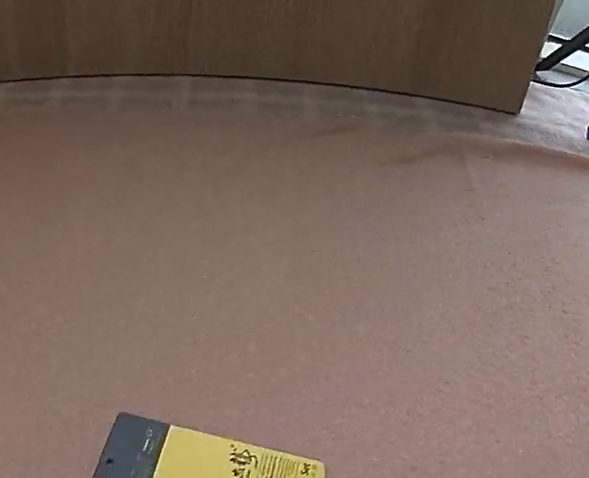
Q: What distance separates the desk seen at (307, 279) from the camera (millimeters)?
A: Roughly 304 mm from the viewpoint.
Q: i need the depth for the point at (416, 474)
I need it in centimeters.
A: Roughly 23.2 cm from the viewpoint.
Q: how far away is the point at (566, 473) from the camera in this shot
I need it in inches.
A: That's 9.5 in.
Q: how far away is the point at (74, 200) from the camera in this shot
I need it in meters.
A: The point at (74, 200) sits about 0.326 m away.
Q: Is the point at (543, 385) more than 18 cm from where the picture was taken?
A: yes
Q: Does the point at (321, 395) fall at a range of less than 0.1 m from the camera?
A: no
